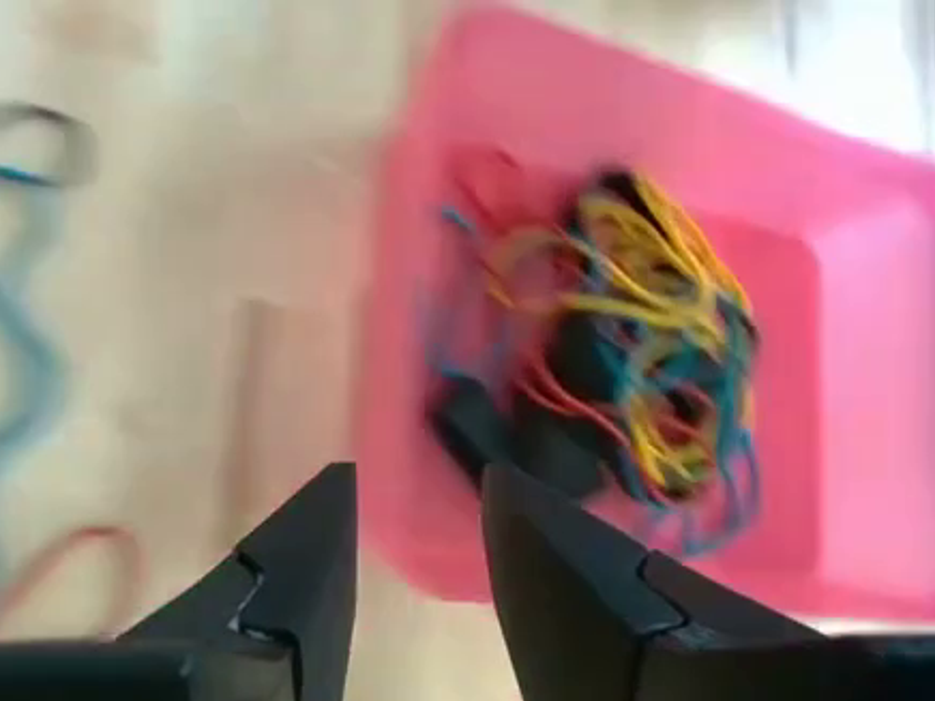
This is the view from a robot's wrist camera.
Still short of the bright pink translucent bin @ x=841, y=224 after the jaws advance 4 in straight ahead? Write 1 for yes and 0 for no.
1

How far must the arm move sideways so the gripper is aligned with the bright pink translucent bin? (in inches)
right 8 in

